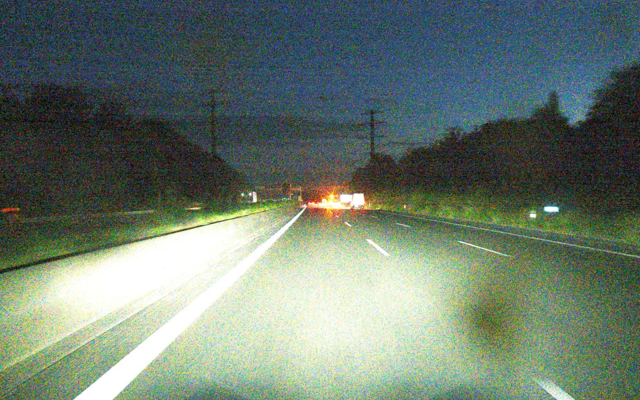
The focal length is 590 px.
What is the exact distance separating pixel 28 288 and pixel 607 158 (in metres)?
35.4

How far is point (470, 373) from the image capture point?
17.3ft

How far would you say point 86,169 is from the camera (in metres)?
70.6

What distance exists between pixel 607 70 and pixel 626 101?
295cm

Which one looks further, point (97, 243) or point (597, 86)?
point (597, 86)

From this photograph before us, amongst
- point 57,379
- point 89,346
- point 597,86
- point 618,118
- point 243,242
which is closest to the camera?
point 57,379

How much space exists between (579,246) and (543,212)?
49.4 ft

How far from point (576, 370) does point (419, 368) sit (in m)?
1.47

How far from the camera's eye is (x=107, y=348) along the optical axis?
6037 millimetres

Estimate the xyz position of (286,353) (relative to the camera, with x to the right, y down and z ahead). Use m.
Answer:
(-0.33, 1.45, 5.86)

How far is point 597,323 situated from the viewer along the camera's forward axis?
7499mm

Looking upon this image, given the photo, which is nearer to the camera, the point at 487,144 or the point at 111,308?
the point at 111,308

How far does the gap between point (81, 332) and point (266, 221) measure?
26.4m

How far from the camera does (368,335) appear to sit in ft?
22.1

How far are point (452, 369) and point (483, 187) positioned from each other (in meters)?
55.0

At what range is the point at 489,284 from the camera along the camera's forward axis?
35.7 ft

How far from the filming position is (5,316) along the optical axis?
557cm

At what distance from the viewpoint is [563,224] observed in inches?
1158

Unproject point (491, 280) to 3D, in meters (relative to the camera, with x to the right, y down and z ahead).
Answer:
(3.29, 1.48, 11.30)

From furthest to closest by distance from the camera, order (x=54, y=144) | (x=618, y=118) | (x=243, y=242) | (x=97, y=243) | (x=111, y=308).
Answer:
(x=54, y=144), (x=618, y=118), (x=243, y=242), (x=97, y=243), (x=111, y=308)

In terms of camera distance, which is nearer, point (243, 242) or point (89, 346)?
point (89, 346)

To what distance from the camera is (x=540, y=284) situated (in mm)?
10901

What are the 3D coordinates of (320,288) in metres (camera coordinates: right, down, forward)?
(0.01, 1.46, 10.22)
